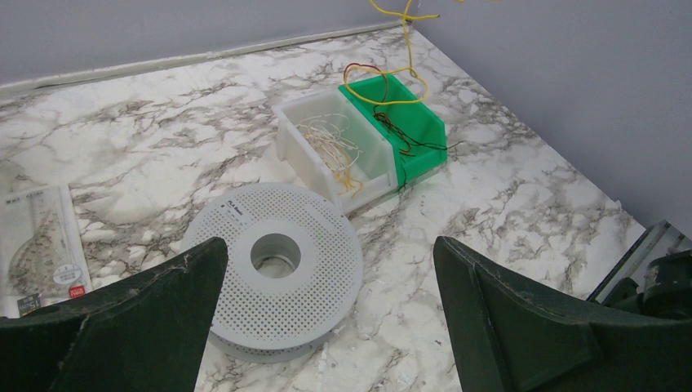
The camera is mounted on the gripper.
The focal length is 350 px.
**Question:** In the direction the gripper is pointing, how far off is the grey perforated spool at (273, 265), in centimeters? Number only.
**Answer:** 14.6

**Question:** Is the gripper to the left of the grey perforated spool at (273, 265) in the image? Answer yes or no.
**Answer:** no

